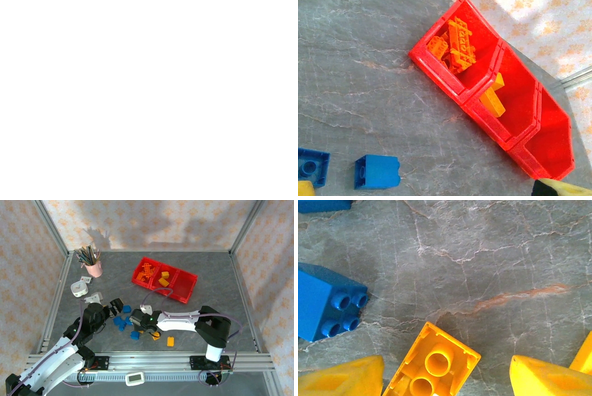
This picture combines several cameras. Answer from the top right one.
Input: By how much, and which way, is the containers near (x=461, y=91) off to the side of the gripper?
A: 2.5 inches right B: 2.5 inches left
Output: A
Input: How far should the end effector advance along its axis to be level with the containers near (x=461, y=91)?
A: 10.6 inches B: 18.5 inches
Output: A
